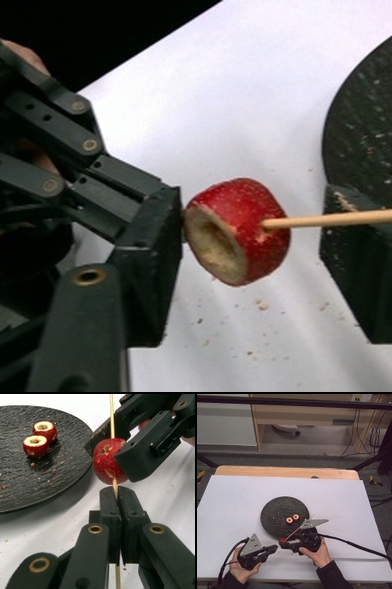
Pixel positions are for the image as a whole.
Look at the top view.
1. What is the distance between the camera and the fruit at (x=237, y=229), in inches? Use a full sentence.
The fruit at (x=237, y=229) is at a depth of 3.3 inches.
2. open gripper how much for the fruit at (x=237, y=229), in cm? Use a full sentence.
The physical width of the fruit at (x=237, y=229) comes out to 2.6 centimetres.
